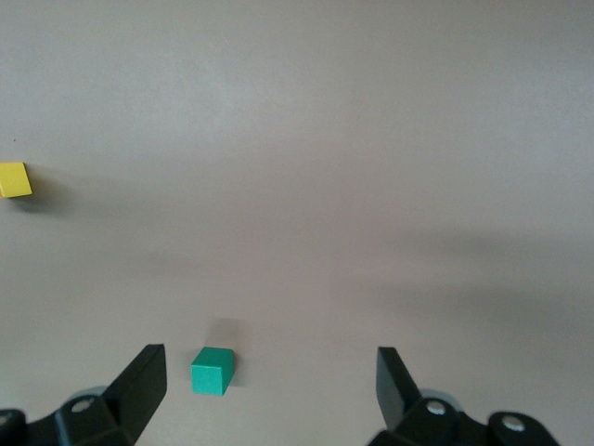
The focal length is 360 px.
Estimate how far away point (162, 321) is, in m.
0.575
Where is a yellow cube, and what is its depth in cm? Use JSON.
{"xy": [14, 179], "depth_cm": 52.7}
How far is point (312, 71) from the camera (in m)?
0.466
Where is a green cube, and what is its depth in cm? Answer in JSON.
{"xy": [211, 371], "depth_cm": 52.5}
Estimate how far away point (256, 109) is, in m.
0.486
